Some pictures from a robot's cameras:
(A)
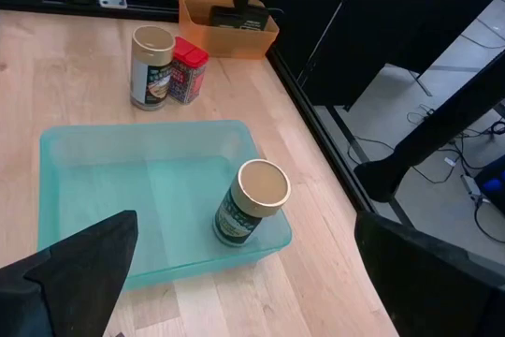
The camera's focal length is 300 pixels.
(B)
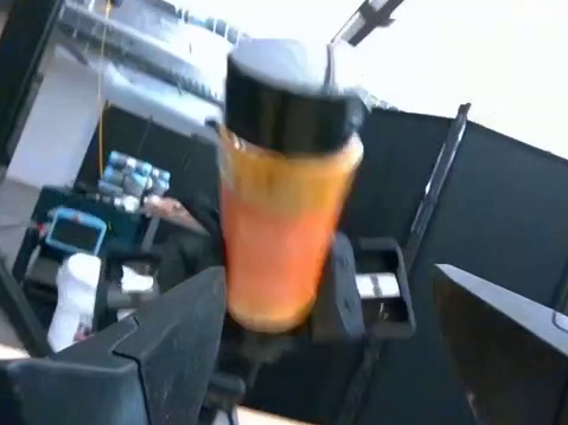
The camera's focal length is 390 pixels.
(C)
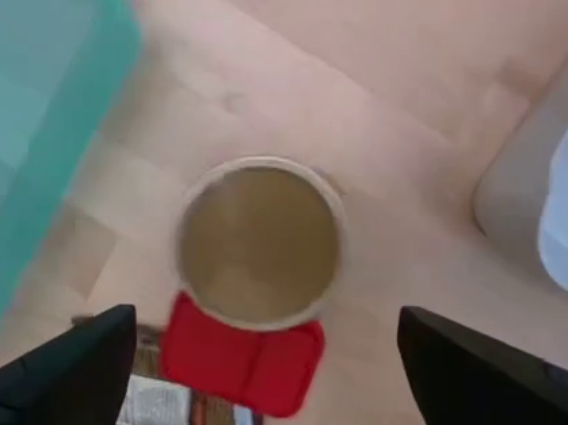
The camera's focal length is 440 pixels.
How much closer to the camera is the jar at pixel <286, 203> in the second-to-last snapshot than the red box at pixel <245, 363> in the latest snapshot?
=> 3.7 cm.
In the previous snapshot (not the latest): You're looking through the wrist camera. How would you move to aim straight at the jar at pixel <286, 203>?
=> Left by 1.1 cm, then up by 0.9 cm.
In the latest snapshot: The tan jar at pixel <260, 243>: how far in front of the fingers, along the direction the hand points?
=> 3.8 cm.
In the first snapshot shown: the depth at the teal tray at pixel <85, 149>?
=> 37.0 cm.
